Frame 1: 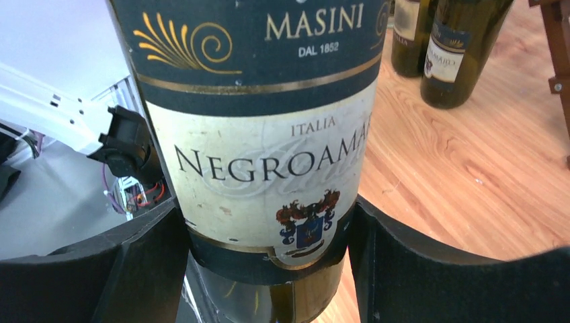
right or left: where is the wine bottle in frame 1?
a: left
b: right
b

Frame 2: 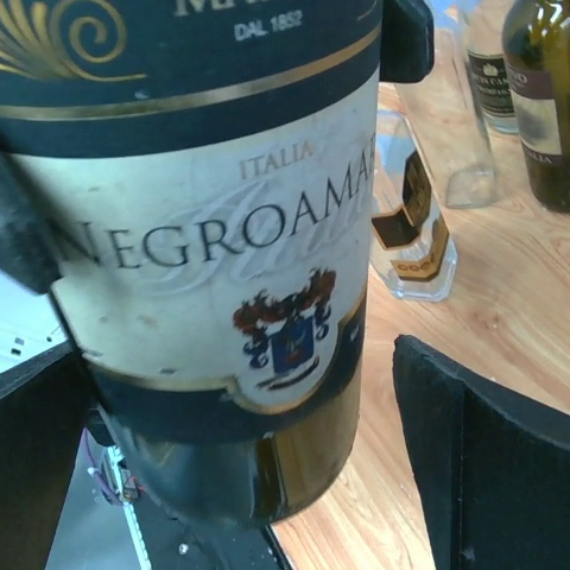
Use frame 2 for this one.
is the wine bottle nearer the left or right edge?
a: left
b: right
a

